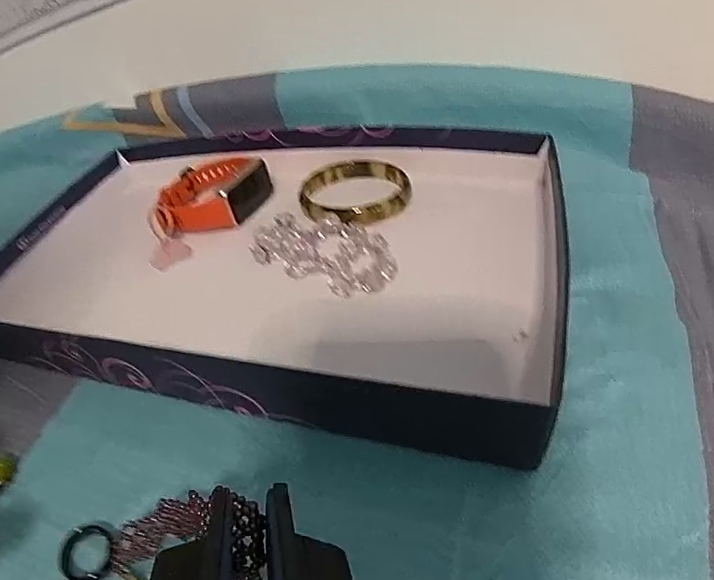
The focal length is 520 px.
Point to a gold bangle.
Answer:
(355, 188)

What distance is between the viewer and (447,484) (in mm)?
150

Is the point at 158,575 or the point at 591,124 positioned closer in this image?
the point at 158,575

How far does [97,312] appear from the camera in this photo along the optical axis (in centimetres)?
24.0

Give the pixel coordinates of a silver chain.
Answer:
(327, 251)

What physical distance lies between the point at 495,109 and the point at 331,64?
125mm

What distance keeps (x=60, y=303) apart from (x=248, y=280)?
0.111 metres

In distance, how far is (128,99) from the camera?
42.1cm

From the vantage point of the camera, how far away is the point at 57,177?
0.438 meters

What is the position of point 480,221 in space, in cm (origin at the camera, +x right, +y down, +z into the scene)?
(6.3, -3.5, 25.6)

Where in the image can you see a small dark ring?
(86, 551)

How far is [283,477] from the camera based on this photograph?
0.519 feet

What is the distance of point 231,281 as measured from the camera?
0.243 metres

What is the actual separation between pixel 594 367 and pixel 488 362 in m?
0.041

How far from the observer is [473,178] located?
28.6cm

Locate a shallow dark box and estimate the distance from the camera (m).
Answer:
(327, 396), 0.156 m

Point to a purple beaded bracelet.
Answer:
(247, 541)

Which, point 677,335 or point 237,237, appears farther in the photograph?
point 237,237

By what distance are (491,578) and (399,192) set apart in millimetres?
193

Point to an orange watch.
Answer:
[213,197]

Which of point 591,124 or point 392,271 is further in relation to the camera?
point 591,124

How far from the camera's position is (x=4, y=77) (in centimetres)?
44.9

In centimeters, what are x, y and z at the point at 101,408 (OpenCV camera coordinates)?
(-10.5, 4.7, 19.1)
